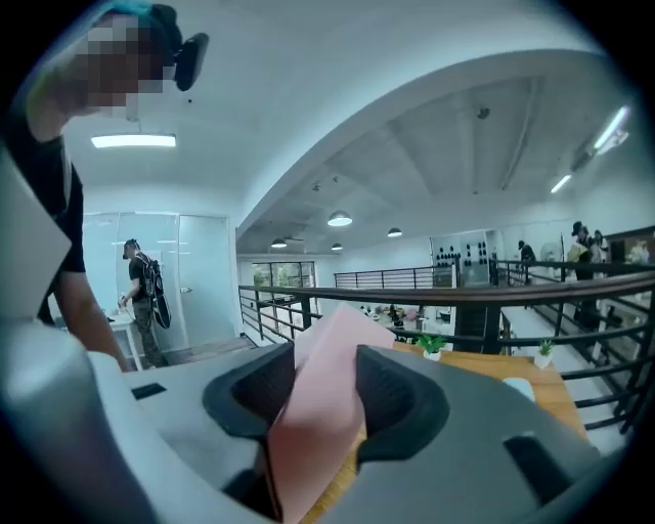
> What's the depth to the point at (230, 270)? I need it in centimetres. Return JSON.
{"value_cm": 263.8}
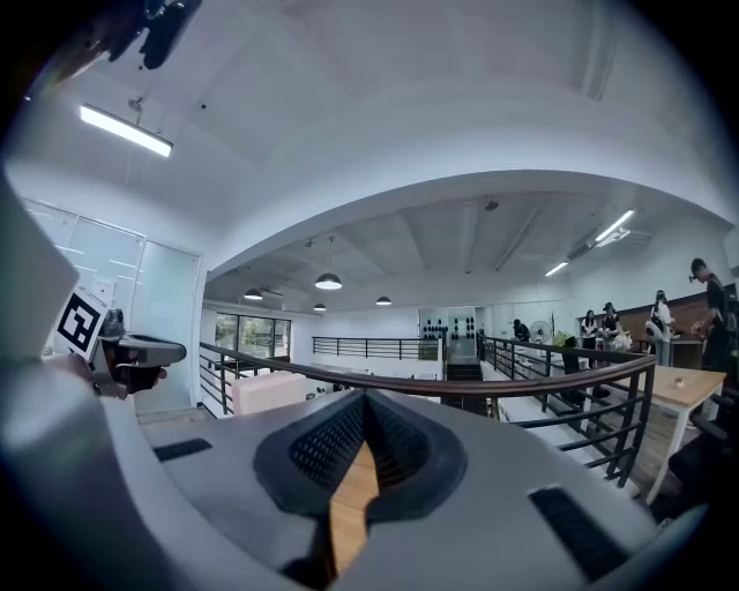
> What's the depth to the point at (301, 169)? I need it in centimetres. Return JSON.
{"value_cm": 153.6}
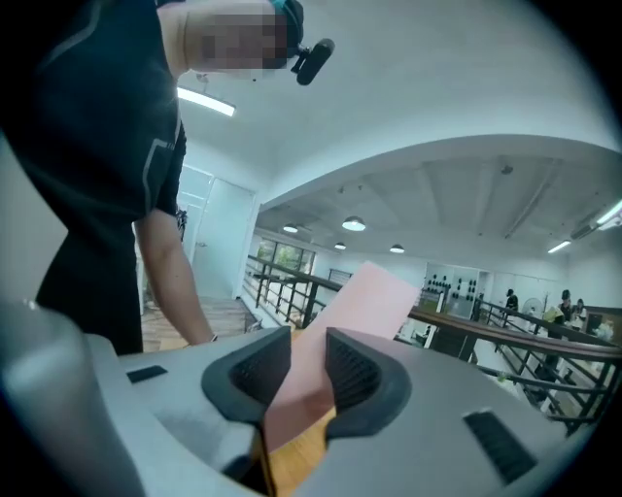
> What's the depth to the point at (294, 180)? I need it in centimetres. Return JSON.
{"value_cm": 210.8}
